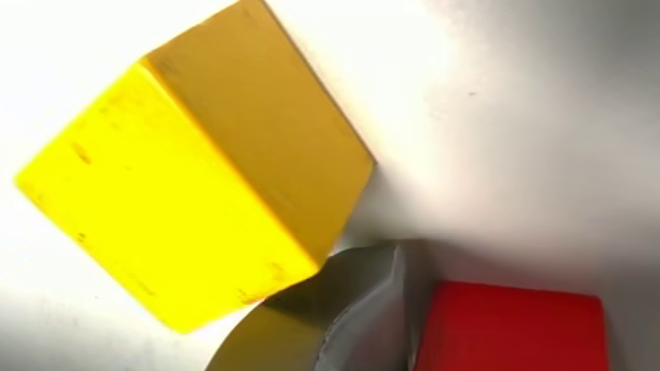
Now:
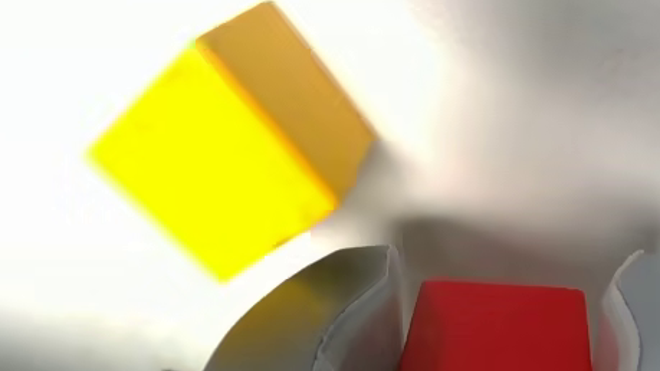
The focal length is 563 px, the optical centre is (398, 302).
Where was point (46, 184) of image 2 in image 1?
[2, 184]
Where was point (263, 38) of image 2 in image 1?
[241, 47]
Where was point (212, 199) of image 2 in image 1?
[170, 248]
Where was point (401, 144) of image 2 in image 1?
[409, 173]
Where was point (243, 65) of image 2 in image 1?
[209, 89]
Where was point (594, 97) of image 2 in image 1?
[648, 137]
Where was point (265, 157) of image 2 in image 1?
[233, 207]
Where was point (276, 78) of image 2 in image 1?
[254, 101]
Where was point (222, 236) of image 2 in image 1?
[183, 288]
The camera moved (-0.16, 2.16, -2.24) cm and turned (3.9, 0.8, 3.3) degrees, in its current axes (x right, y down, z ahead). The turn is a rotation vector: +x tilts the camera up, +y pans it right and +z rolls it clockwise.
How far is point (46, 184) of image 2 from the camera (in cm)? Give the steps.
In image 1: (2, 184)
Lens distortion: small
Without the rotation = (2, 184) rotated by (-3.9, -0.8, -3.3) degrees = (-11, 246)
Shift in y = 246 − 184 = 62 px
Pixels from centre = 246 − 302 = -56 px
Depth = (focal length × move down − pixels from centre × move ahead) ÷ shift = (563 × 2.16 − (-56) × (-2.24)) ÷ 62 = (1216.08 − 125.44) ÷ 62 = 1090.64 ÷ 62 = 17.6 cm
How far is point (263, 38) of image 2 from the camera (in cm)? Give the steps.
In image 1: (241, 47)
Lens distortion: small
Without the rotation = (241, 47) rotated by (-3.9, -0.8, -3.3) degrees = (224, 100)
Shift in y = 100 − 38 = 62 px
Pixels from centre = 100 − 302 = -202 px
Depth = (focal length × move down − pixels from centre × move ahead) ÷ shift = (563 × 2.16 − (-202) × (-2.24)) ÷ 62 = (1216.08 − 452.48) ÷ 62 = 763.6 ÷ 62 = 12.3 cm
